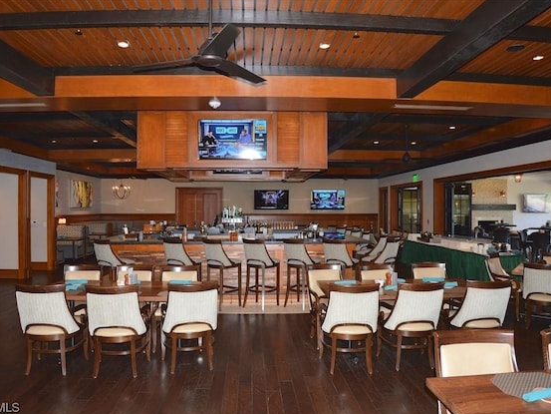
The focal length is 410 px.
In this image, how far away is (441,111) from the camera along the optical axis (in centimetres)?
568

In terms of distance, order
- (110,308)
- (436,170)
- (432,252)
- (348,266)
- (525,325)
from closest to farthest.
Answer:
1. (110,308)
2. (525,325)
3. (348,266)
4. (432,252)
5. (436,170)

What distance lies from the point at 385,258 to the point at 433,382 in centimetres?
557

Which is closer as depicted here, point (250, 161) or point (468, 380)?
point (468, 380)

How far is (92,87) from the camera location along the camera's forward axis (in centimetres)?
502

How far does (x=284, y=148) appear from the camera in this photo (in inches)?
258

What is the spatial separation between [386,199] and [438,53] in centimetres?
1324

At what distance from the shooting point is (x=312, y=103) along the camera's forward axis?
536 centimetres

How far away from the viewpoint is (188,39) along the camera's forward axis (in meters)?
4.32

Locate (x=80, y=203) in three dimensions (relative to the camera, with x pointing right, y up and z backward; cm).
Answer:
(-683, 14, -1409)

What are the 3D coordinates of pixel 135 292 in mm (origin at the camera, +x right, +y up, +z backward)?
(-1314, -801, -3771)

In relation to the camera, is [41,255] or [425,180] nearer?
[41,255]

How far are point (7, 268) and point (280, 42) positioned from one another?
30.1ft

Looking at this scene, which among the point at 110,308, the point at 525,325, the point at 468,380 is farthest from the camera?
the point at 525,325

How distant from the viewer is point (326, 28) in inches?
150

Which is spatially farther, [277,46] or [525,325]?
[525,325]

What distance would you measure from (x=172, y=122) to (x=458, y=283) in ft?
15.5

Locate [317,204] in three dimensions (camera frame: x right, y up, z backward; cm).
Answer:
(172, 12, -1674)

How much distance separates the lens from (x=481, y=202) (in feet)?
51.7

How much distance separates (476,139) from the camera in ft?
30.7

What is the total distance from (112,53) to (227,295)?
440cm

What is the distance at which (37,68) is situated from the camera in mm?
4747

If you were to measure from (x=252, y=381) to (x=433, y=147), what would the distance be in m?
9.58
